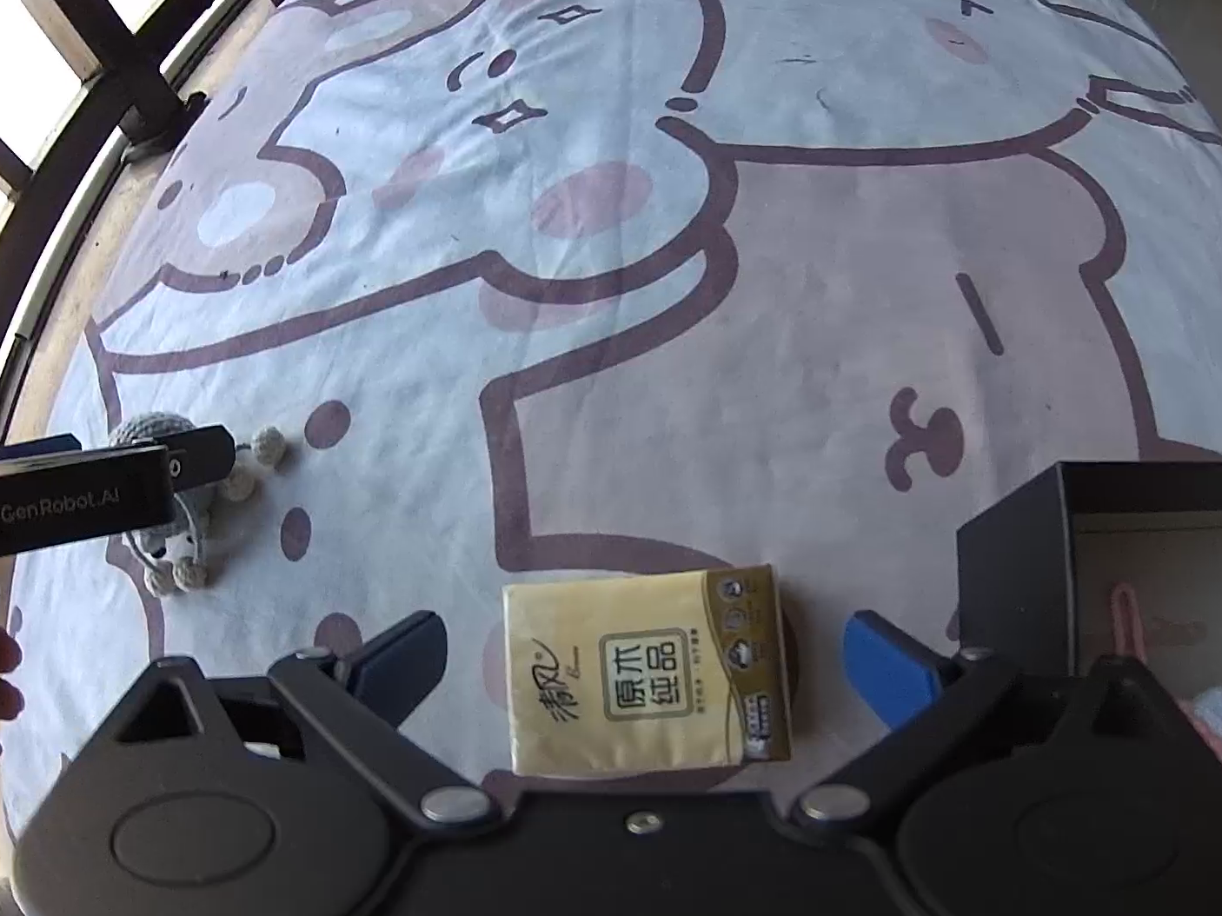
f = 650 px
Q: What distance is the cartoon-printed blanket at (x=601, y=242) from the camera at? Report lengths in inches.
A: 10 in
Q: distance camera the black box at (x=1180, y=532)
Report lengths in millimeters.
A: 178 mm
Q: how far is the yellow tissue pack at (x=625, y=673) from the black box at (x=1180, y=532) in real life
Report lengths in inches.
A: 8 in
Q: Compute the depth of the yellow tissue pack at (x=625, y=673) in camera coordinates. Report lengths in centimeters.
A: 16 cm
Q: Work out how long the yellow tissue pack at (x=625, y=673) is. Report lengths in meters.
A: 0.07 m
